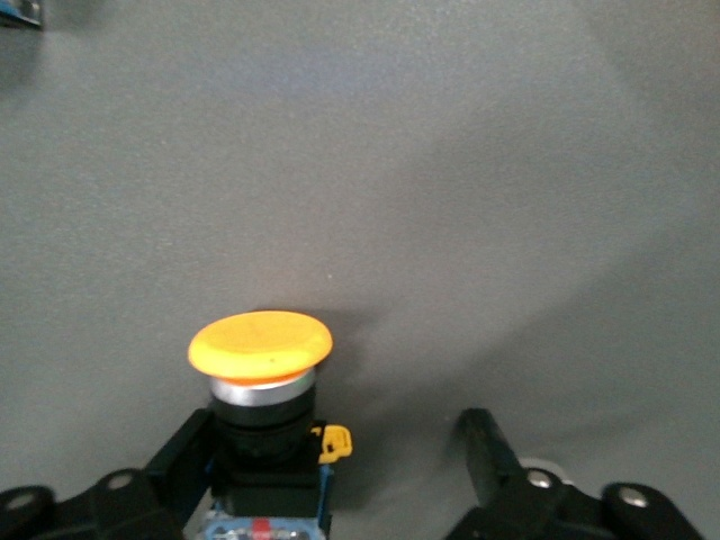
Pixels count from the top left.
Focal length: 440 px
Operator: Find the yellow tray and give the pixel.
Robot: I don't see the yellow tray anywhere in the frame.
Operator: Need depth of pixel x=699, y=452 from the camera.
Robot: ~150 millimetres
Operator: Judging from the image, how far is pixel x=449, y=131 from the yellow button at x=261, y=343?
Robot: ~83 millimetres
